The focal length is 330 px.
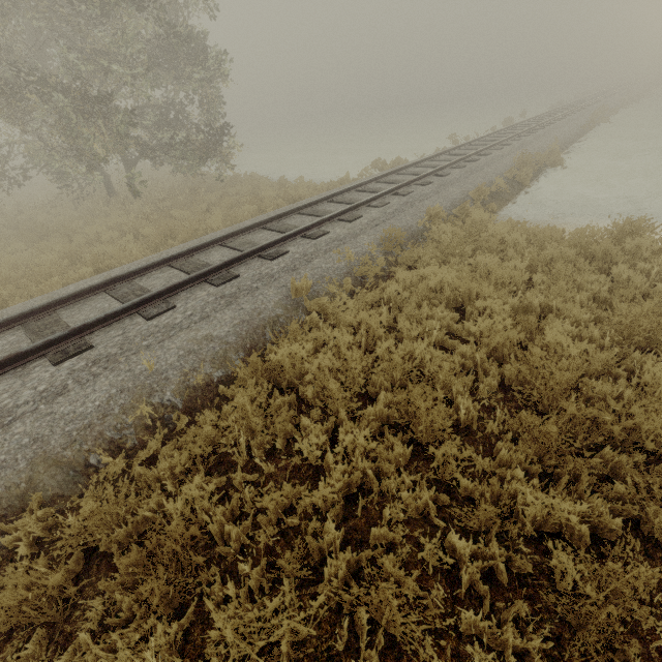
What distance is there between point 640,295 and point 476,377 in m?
3.36

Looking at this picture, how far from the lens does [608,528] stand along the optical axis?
2.83 meters

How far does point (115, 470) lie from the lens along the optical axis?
356 cm

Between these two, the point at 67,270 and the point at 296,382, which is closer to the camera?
the point at 296,382

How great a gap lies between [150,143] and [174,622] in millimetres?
15914

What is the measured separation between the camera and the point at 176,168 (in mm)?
14492

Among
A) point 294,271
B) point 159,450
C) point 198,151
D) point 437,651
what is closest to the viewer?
point 437,651

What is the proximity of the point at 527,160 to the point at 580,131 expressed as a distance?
41.2 ft

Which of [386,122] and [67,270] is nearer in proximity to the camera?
[67,270]

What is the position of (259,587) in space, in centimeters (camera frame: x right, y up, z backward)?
(-64, -229, -296)

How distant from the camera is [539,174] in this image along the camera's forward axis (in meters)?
13.9

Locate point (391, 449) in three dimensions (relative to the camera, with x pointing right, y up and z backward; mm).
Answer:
(706, -1382, -3863)

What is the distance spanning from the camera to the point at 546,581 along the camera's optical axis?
2.78 metres

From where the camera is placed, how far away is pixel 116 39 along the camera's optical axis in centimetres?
962

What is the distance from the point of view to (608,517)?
9.16 feet

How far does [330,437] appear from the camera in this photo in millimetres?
4184

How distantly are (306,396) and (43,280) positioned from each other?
741 centimetres

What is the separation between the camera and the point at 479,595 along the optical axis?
2.75 meters

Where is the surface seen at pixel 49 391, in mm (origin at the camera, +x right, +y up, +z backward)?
(-3829, -822, -4496)

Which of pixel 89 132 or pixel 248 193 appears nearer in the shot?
pixel 89 132

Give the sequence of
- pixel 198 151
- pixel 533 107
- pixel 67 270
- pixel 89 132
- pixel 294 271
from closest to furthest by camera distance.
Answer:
1. pixel 294 271
2. pixel 67 270
3. pixel 89 132
4. pixel 198 151
5. pixel 533 107

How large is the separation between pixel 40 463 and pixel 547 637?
5.10 meters
